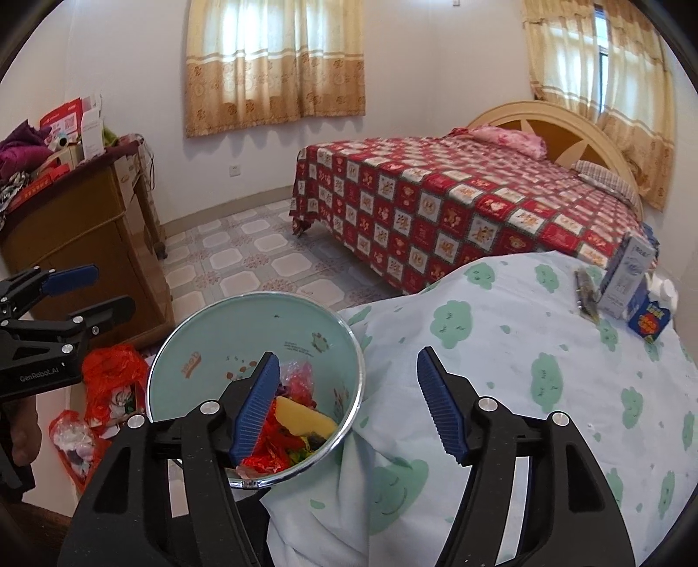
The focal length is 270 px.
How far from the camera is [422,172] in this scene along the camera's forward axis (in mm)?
774

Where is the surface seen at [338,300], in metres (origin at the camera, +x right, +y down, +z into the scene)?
(-0.031, 0.063, 1.210)

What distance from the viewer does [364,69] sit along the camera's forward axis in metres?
1.81

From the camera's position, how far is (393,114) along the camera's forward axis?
2.33m

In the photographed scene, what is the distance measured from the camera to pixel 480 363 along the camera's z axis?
0.719ft

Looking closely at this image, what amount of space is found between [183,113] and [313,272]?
4.936 ft

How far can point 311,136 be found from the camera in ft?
6.73

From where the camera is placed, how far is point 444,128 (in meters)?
2.50

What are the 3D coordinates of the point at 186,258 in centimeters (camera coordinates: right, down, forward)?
(-101.3, -17.5, 150.5)

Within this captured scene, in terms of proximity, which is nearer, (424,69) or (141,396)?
(141,396)

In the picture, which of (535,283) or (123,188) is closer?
(535,283)

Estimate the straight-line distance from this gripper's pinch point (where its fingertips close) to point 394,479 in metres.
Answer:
0.09

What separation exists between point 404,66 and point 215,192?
2242 millimetres

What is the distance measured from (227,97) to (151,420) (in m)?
2.04

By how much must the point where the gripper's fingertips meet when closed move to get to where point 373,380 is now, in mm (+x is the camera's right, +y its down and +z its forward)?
(25, 52, 115)

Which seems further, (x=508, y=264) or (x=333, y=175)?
(x=333, y=175)

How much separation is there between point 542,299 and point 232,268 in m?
1.44

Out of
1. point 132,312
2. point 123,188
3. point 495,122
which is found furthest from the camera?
point 495,122

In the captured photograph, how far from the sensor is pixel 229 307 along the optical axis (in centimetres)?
30.7

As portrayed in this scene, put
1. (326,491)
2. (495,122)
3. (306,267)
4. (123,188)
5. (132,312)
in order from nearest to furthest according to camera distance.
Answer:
(132,312), (326,491), (123,188), (306,267), (495,122)

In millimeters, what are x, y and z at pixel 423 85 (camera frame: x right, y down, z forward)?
(871, -2225, 2278)

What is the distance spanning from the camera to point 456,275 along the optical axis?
1.170 feet

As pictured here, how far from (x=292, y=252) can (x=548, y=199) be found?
130.1cm

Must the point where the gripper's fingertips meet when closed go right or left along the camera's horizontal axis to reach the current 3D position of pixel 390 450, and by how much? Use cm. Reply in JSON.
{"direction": "right", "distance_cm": 3.0}

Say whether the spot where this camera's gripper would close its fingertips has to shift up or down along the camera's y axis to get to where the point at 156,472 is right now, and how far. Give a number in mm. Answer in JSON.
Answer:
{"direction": "down", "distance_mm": 17}

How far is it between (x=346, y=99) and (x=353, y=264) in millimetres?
1617

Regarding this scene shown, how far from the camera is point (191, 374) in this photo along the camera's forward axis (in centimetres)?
28.1
